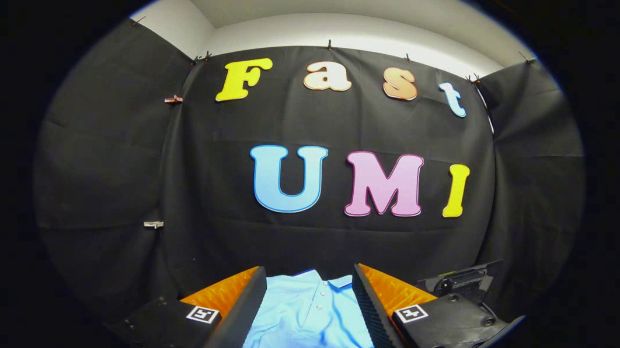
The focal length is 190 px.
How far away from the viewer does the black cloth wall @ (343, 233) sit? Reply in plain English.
0.752 metres from the camera.
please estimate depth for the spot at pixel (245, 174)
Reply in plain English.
It's about 0.797 metres away.
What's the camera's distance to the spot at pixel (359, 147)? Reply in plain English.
Depth: 0.773 metres.
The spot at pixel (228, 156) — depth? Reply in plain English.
I'd say 0.807 metres.
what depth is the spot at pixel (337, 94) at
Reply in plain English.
The depth is 0.799 metres.
